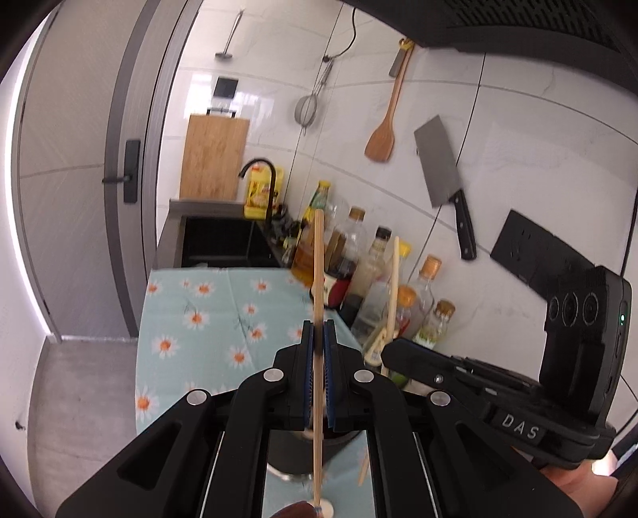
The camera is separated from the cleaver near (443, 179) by 15.8 in.
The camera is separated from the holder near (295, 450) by 7.6 in.
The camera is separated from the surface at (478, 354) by 13.7 in.
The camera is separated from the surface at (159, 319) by 16.9 in.
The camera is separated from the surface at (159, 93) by 24.7 in.
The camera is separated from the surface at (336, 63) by 28.4 in.
